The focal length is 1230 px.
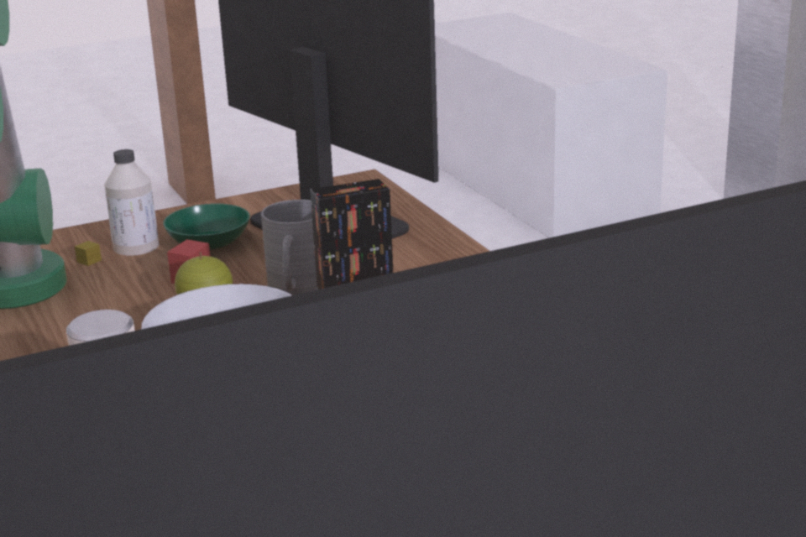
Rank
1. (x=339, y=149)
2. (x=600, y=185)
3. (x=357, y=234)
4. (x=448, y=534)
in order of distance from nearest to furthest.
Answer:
(x=448, y=534) < (x=357, y=234) < (x=600, y=185) < (x=339, y=149)

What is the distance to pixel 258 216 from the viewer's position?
6.370ft

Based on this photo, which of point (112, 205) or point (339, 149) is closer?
point (112, 205)

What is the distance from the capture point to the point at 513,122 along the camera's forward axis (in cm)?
348.2

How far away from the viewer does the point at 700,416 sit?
1125 millimetres

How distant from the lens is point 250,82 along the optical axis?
6.456 feet

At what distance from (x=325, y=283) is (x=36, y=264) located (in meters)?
0.47

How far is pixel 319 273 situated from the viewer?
152.3 cm

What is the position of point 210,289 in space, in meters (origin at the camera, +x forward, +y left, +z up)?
(1.587, 0.248, -0.028)

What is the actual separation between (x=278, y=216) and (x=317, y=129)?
0.571 feet

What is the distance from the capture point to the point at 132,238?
72.03 inches

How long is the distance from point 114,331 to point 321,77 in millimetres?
583

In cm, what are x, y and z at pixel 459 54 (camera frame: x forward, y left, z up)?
(370.0, -17.0, 64.3)

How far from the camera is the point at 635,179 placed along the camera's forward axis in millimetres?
3457

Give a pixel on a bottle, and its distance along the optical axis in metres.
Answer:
(130, 206), 1.810 metres

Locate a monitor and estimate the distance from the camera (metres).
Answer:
(338,80), 1.776 metres

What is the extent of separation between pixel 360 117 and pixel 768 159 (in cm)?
198.6

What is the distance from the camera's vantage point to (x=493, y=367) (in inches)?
39.41

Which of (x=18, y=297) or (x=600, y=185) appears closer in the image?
(x=18, y=297)
